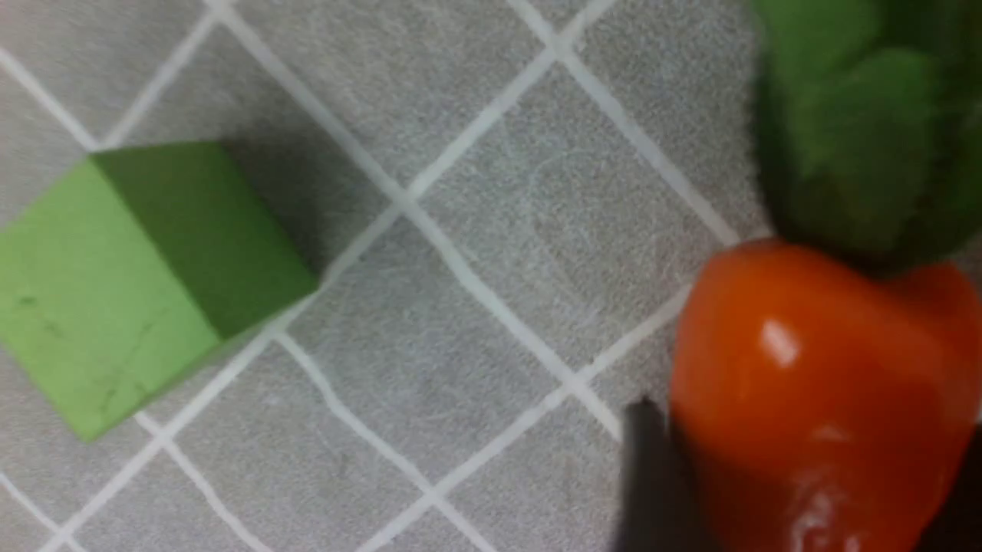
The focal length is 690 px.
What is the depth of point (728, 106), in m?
0.122
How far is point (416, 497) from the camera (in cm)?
15.2
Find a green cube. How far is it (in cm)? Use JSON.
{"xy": [139, 283], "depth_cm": 10.6}
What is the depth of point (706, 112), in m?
0.123
